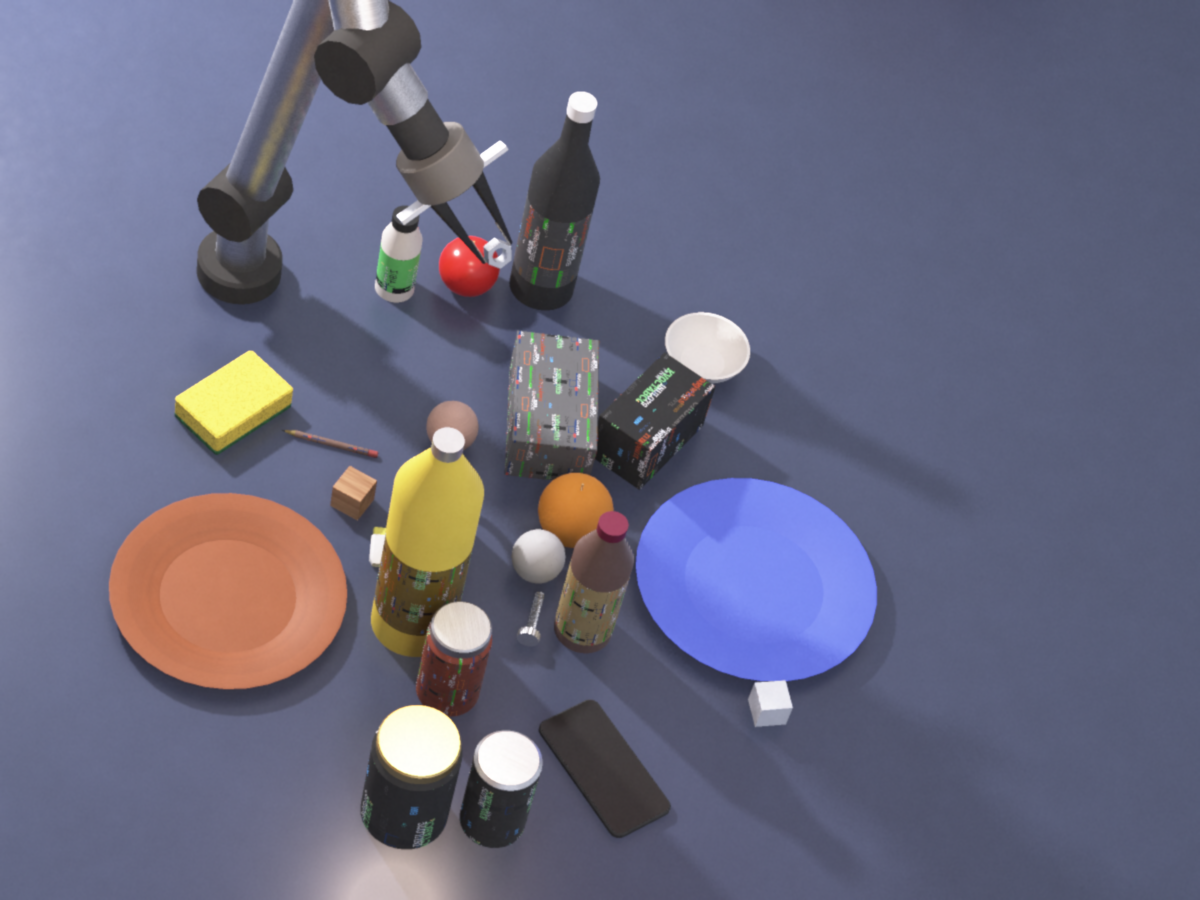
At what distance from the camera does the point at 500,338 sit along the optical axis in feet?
9.60

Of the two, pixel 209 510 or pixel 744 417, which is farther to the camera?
pixel 744 417

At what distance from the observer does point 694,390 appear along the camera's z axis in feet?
9.29

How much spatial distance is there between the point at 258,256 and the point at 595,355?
393 millimetres

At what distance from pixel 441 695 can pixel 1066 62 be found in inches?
52.93

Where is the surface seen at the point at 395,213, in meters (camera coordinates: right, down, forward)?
(-0.227, -0.262, 2.851)

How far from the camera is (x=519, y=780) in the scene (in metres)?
2.44

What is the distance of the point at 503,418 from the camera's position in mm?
2857

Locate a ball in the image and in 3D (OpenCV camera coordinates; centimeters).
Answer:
(454, 419), at (-15.7, -3.3, 277.5)

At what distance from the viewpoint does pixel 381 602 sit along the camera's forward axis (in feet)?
8.55

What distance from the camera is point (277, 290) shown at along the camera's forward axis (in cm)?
291.5

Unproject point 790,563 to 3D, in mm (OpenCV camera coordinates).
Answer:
(207, 123, 2796)

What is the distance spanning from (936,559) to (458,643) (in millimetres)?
606

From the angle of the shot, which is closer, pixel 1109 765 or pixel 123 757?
pixel 123 757

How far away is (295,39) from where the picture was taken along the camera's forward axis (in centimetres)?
255.8

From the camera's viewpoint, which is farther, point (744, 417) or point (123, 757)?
point (744, 417)

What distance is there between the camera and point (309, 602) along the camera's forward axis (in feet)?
8.71

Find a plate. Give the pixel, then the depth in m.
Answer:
(756,579), 2.775 m

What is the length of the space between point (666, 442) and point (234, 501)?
0.47 meters
